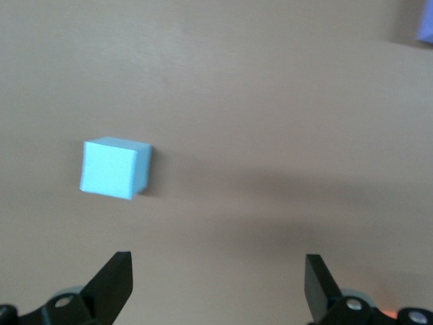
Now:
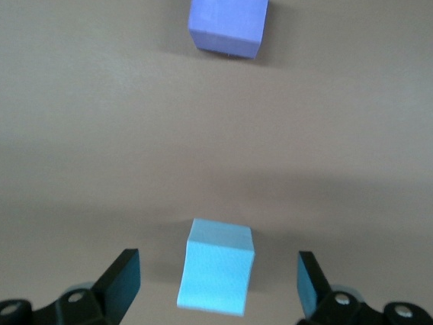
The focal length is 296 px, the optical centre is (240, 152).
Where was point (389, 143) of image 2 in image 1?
out of view
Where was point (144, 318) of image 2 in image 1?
[354, 241]
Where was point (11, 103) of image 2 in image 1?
[277, 76]
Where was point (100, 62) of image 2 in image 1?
[345, 47]
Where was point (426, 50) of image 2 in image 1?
out of view
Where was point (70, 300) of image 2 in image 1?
on the gripper
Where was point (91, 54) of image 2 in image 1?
[339, 41]
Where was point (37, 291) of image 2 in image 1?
[280, 217]
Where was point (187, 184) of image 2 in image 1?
[398, 141]
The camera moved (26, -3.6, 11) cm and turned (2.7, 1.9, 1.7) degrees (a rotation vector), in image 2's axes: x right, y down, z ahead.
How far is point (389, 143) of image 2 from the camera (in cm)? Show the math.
Match in image 1: out of view, so can't triangulate
Depth by eye ≈ 31.1 cm
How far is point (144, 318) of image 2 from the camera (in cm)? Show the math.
Match in image 1: (354, 241)
Lens distortion: small
With the camera's turn undone = (354, 241) rotated by (-2.7, -1.9, -1.7) degrees = (347, 252)
Disparity in x = 347 − 144 = 203 px
Pixels from centre = 347 − 240 = 107 px
Depth = (focal length × move right − pixels from centre × move ahead) / disparity = (296 × 26 − 107 × 11) / 203 = (7696 − 1177) / 203 = 6519 / 203 = 32.1 cm
